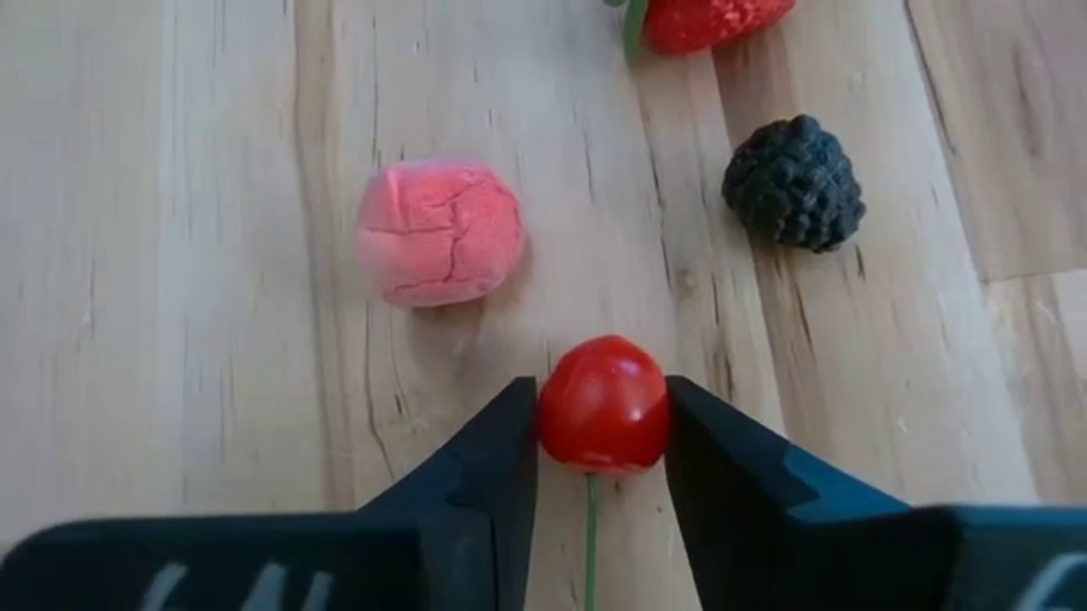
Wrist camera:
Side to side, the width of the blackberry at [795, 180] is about 1.1 inches.
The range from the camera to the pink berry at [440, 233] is 3.9 inches.
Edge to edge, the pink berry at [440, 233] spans 1.2 inches.
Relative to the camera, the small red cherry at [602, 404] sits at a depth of 3.6 inches.
